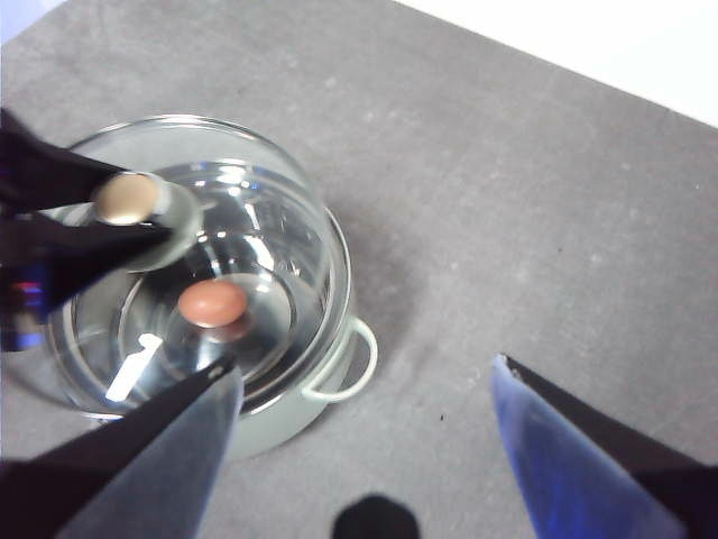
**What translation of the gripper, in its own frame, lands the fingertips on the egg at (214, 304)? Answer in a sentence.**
In the end effector's own frame, reaching the egg at (214, 304) takes a move of 134 mm to the left, 119 mm down and 289 mm forward.

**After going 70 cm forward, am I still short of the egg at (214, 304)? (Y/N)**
N

